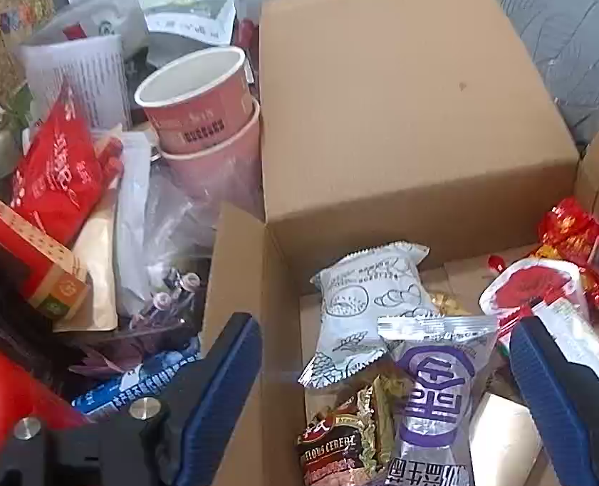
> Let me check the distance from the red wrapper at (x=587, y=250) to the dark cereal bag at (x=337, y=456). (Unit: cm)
21.4 cm
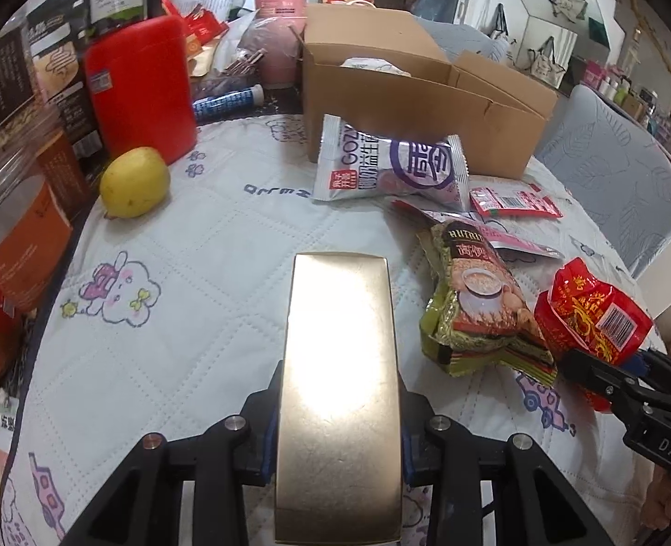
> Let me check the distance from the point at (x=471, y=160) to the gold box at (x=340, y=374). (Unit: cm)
24.3 cm
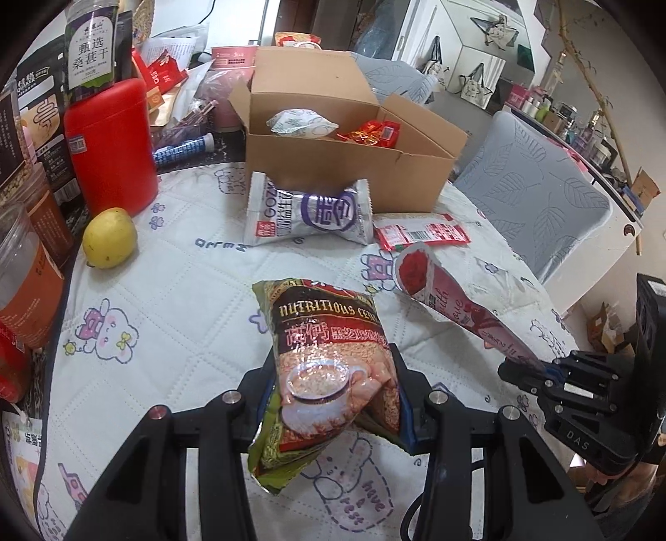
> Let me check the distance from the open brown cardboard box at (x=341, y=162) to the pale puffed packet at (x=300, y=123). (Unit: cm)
13.0 cm
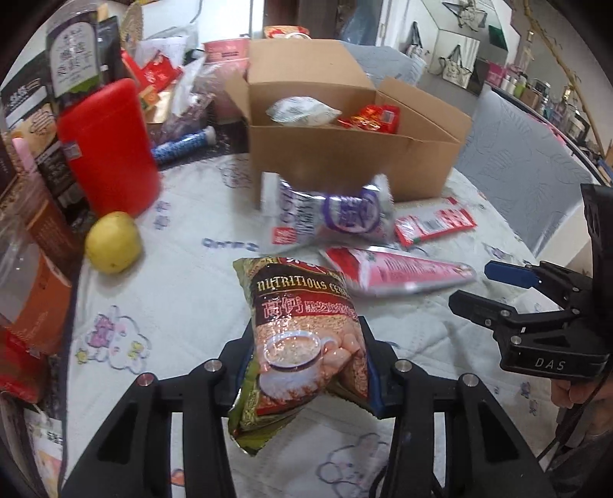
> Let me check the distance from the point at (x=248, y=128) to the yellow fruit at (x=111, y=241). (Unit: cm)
14.5 cm
